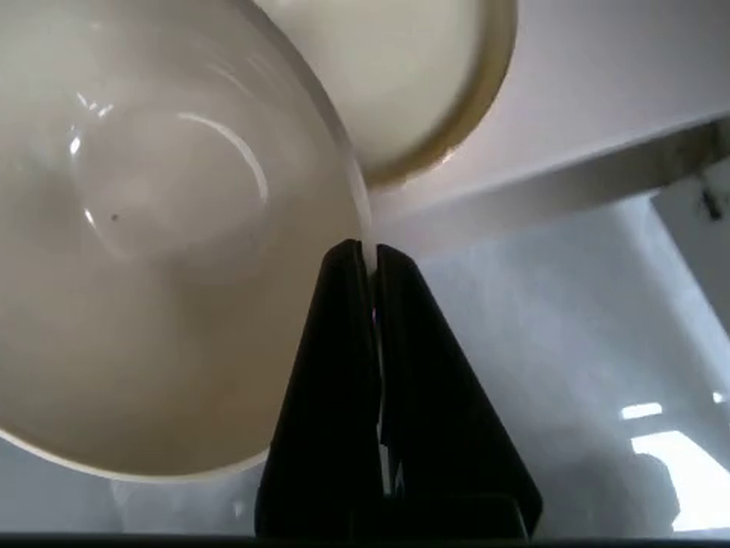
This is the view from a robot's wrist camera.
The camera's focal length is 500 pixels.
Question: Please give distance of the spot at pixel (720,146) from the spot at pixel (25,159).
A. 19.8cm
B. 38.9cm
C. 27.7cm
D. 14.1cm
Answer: B

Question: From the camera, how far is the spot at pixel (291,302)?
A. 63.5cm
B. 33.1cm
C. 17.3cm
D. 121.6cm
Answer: C

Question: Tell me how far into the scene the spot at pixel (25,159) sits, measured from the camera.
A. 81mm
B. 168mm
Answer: B

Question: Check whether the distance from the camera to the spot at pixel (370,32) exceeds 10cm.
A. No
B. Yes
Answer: B

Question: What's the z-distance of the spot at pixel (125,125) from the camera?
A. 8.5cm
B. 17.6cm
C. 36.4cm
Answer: B

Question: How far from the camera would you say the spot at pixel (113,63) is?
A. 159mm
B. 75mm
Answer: A

